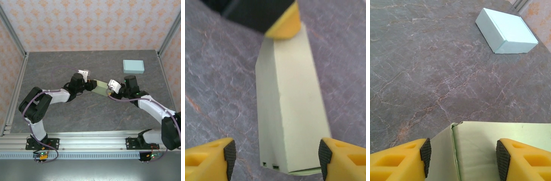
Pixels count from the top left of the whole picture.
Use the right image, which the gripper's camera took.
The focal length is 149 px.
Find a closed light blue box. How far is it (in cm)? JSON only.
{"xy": [509, 32], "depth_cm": 34.3}
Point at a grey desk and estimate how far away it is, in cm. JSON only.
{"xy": [399, 76], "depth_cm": 20.3}
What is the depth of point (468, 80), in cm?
26.2
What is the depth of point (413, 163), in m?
0.07
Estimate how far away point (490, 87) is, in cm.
28.1
